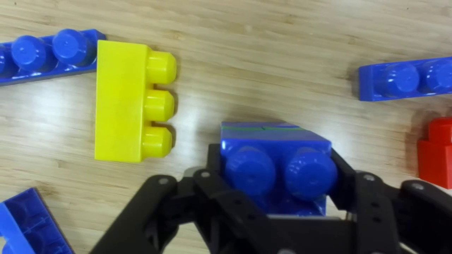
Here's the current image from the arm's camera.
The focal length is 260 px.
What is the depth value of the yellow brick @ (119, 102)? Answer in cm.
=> approx. 21cm
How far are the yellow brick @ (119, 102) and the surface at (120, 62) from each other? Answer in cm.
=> approx. 3cm
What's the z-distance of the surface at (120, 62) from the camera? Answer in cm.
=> approx. 21cm
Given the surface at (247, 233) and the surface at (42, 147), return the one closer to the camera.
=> the surface at (247, 233)
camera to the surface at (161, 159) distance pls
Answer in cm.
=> approx. 25cm
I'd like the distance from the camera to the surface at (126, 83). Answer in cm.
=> approx. 21cm
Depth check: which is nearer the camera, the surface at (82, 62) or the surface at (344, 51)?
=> the surface at (82, 62)
